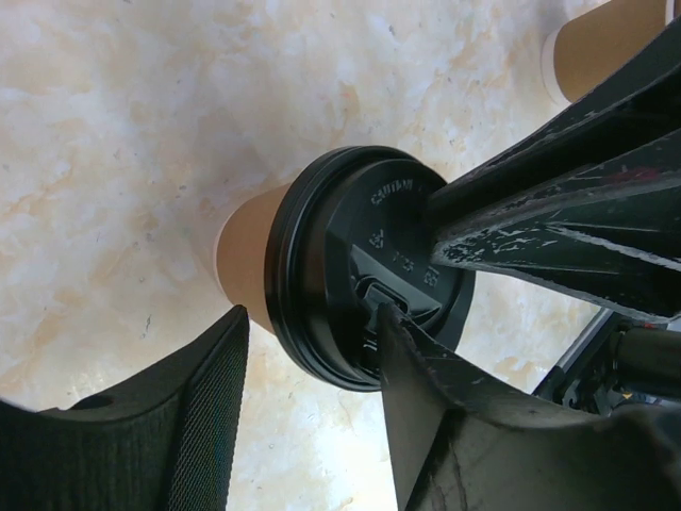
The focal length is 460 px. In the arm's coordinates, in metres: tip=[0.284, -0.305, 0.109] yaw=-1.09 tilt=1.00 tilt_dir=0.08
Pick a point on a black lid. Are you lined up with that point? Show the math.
Black lid: pixel (349, 244)
Going straight down, the gripper lands at: (311, 315)
Offset right in the image ≈ 0.008 m
Offset up in the image ≈ 0.023 m
Image right, in the arm's axes = (cos(yaw), sin(yaw)) = (cos(-1.09), sin(-1.09)) = (0.462, -0.887)
Image up, in the arm's axes = (-sin(yaw), cos(yaw)) = (0.887, 0.462)
Move = offset right × image right + offset up × image up = 0.008 × (0.462, -0.887) + 0.023 × (0.887, 0.462) = (0.024, 0.004) m
Goal = tip + move = (0.284, -0.305) + (0.024, 0.004) = (0.308, -0.301) m
Distance to move = √(0.024² + 0.004²) = 0.024 m
Lined up (within 0.02 m)? 0.024 ≥ 0.02, so no
